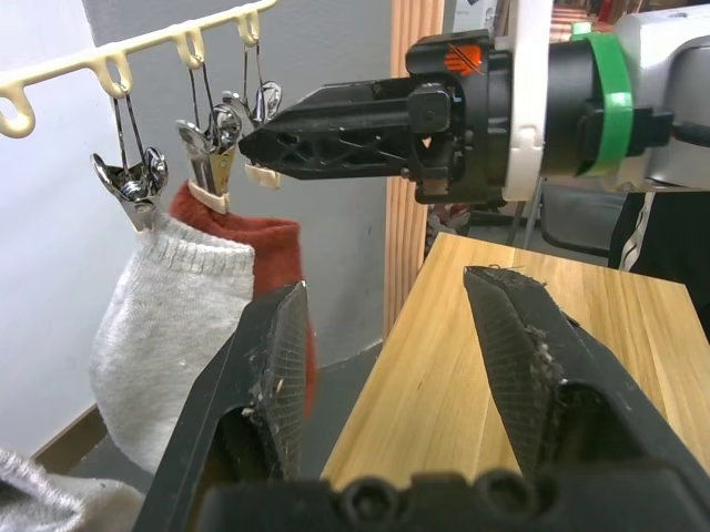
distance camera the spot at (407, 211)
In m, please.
0.484 metres.
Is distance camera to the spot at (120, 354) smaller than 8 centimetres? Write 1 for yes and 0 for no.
0
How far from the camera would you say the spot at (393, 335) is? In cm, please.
39.5 centimetres.
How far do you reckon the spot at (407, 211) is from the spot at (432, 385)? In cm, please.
20.5 centimetres.
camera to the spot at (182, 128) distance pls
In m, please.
0.165 metres.
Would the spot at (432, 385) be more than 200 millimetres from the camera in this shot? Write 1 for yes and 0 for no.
1
